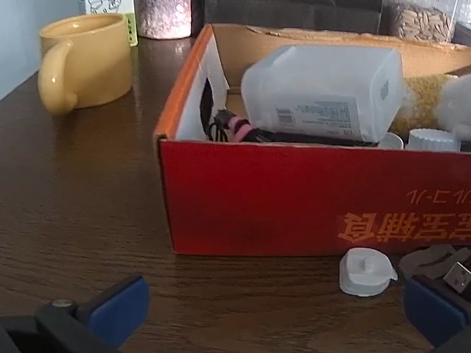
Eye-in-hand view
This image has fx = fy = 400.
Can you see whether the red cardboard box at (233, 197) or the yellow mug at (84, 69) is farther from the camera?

The yellow mug

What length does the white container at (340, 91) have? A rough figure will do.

10 centimeters

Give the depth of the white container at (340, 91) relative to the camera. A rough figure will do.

21 centimeters

